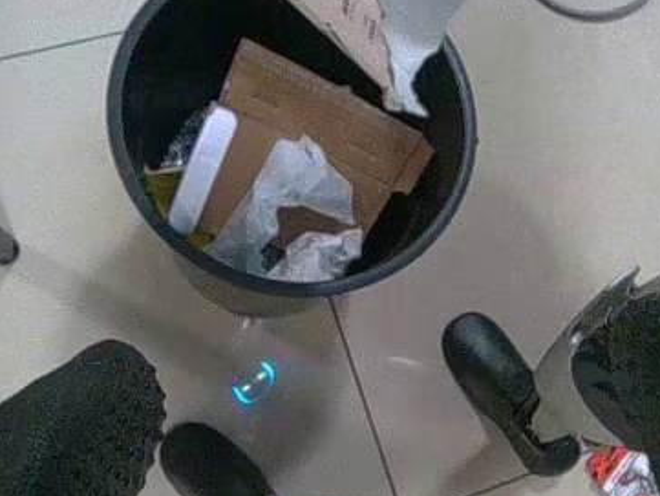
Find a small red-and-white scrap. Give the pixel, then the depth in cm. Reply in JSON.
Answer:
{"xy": [622, 484], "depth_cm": 72.4}

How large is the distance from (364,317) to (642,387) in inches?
24.79

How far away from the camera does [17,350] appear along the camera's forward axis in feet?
2.166

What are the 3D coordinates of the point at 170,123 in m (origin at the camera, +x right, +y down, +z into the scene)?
(-0.131, -0.101, 0.619)

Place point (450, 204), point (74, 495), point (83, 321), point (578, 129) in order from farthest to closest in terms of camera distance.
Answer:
point (578, 129) → point (83, 321) → point (450, 204) → point (74, 495)

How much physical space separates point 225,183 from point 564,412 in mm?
303

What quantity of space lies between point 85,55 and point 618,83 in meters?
0.565

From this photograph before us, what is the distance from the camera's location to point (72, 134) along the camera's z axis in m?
0.712

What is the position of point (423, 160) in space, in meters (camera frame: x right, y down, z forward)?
(0.074, -0.069, 0.598)

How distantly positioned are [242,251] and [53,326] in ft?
0.697

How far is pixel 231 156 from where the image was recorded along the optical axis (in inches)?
22.90

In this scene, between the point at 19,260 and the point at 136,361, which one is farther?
the point at 19,260

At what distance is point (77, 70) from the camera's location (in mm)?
728

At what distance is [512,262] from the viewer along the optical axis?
76.4cm

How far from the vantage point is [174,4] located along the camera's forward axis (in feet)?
1.730

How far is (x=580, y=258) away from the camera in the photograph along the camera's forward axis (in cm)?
78.1

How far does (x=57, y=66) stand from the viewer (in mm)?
725
